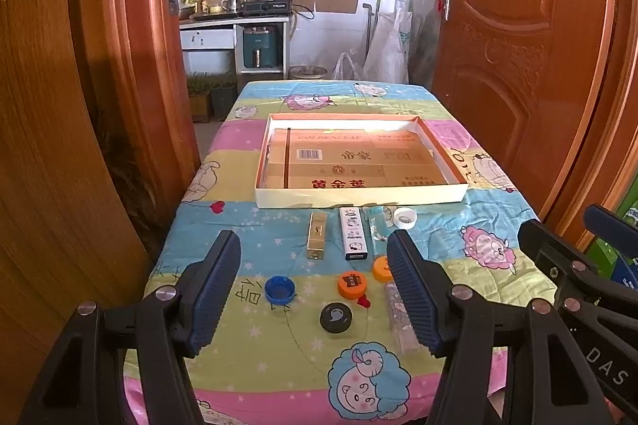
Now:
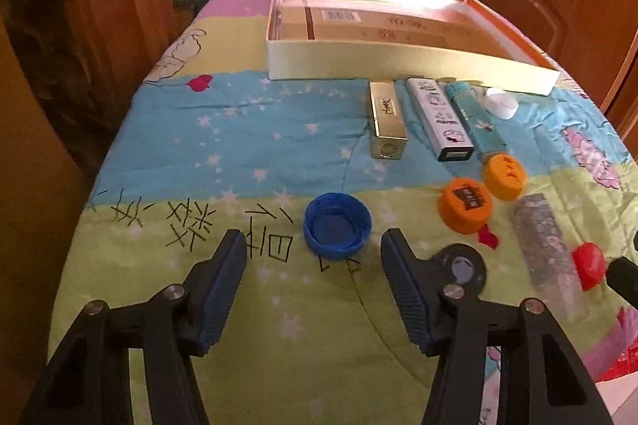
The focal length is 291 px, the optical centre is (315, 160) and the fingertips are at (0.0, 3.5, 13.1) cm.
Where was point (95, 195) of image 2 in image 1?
[161, 268]
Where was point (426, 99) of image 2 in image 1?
[346, 222]
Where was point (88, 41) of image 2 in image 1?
[150, 176]
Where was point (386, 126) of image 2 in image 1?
[314, 243]
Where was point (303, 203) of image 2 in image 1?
[266, 279]
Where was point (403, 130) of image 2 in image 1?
[323, 244]
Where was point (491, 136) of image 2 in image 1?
[383, 244]
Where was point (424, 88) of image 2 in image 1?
[348, 214]
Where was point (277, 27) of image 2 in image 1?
[264, 169]
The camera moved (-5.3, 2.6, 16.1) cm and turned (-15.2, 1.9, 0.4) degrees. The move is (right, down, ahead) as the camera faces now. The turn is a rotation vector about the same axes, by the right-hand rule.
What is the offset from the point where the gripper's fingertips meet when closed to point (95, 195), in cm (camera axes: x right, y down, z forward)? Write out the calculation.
Match in image 1: (161, 268)
Lens distortion: too large to triangulate
Estimated depth ≈ 13.6 cm
Right of the camera ≈ -13.2 cm
Down from the camera ≈ 2.1 cm
From the fingertips = (right, down, depth) - fingertips = (-13.2, 2.1, 13.6) - (0.0, 3.5, 13.1) = (-13.2, -1.4, 0.5) cm
If I closed now, would that point be between the fingertips? no
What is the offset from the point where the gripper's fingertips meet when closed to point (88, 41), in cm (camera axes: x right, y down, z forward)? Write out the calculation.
Match in image 1: (150, 176)
Lens distortion: too large to triangulate
Estimated depth ≈ 15.1 cm
Right of the camera ≈ -16.7 cm
Down from the camera ≈ -8.8 cm
From the fingertips = (right, down, depth) - fingertips = (-16.7, -8.8, 15.1) - (0.0, 3.5, 13.1) = (-16.7, -12.3, 2.0) cm
If I closed now, would that point be between the fingertips? no
